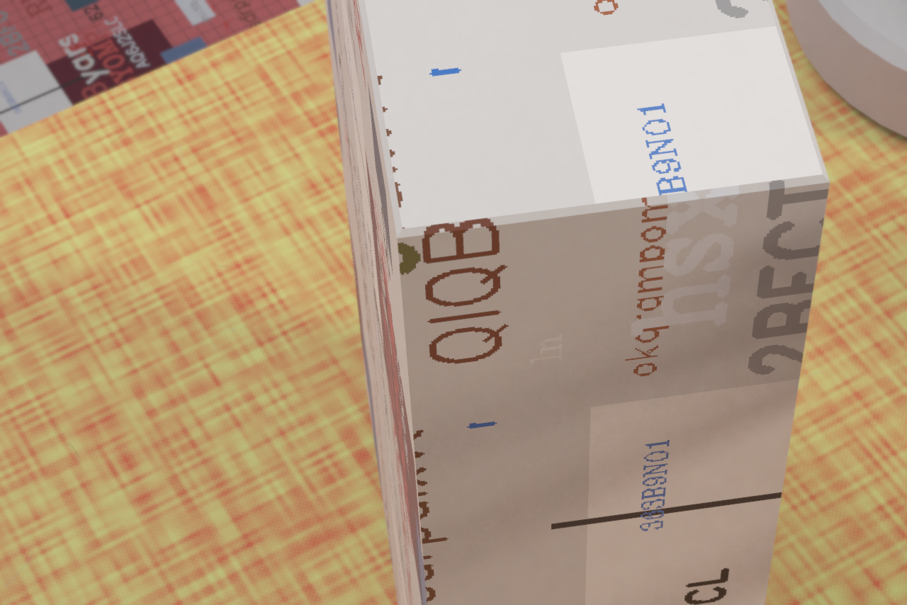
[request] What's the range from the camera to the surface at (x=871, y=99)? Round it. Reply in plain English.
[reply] It's about 27 in away.
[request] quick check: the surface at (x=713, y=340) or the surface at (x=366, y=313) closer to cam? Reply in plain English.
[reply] The surface at (x=713, y=340) is in front.
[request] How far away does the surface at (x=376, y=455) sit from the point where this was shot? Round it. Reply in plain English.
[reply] It's roughly 25 in from the lens.
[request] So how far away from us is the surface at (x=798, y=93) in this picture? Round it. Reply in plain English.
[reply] Close to 12 in.
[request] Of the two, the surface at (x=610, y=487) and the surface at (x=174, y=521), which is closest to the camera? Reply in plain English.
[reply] Looks like the surface at (x=610, y=487).
